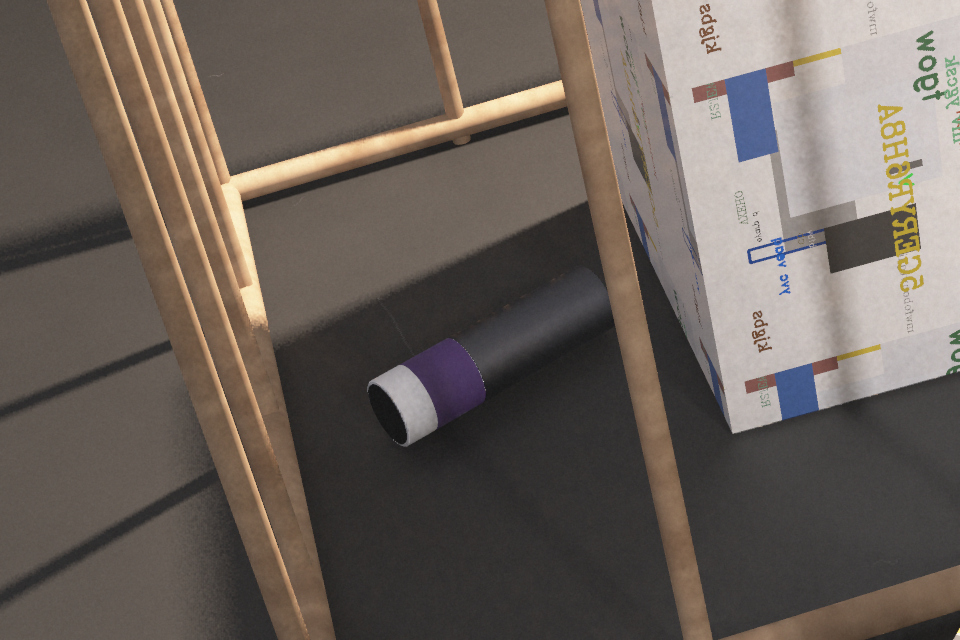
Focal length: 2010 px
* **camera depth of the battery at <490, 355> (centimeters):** 38.4
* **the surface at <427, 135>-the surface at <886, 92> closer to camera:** surface at <886, 92>
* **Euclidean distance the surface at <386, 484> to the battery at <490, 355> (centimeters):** 3.2
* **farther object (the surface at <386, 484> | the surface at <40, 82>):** surface at <40, 82>
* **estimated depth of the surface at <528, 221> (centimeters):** 44.6
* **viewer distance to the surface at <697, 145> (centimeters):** 33.3
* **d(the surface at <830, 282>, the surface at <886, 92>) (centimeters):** 3.6
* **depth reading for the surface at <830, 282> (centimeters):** 35.1
